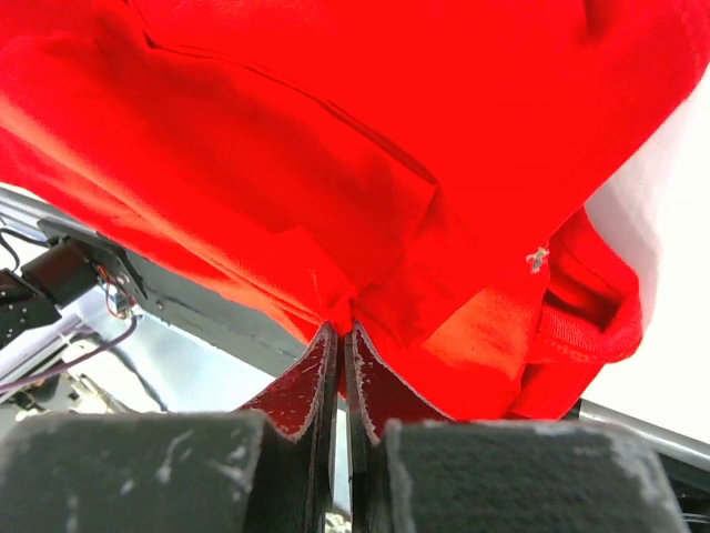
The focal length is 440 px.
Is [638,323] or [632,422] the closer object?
[638,323]

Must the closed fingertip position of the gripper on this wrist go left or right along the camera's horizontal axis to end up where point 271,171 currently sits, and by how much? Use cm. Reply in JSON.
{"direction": "left", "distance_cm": 3.5}

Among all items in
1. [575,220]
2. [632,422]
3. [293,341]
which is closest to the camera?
[575,220]

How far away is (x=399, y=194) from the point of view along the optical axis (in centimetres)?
17.7

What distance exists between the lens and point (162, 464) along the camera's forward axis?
31mm

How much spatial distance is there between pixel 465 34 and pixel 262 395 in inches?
4.67

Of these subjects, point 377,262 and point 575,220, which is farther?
point 377,262

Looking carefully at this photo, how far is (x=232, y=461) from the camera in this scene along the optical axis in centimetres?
3.2

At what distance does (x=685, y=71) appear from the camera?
0.110 meters

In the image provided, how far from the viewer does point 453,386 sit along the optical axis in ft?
0.710

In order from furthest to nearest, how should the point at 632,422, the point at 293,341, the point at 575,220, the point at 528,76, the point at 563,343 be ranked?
the point at 293,341 > the point at 632,422 > the point at 563,343 > the point at 575,220 > the point at 528,76

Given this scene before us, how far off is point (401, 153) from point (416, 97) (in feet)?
0.078

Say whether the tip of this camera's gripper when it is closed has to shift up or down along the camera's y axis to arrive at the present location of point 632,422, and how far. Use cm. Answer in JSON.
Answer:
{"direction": "down", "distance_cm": 5.2}

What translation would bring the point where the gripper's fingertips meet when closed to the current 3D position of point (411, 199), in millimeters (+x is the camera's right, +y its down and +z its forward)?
(26, -49, 26)

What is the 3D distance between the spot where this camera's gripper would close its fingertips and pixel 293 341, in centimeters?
20.9

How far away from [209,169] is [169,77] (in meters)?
0.048

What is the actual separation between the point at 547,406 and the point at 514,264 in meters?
0.086

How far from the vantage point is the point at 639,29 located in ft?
0.353

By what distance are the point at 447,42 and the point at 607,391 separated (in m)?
0.169

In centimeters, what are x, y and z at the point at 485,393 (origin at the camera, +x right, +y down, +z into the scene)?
(6.4, 6.0, 21.1)

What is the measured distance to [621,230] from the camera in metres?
0.150

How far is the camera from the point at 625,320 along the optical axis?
157 millimetres

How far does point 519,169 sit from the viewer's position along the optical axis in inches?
5.67

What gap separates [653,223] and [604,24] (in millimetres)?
68

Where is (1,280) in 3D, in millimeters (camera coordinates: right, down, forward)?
(-354, 10, 431)

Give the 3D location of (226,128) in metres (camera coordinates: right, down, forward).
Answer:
(-0.060, -0.066, 0.203)
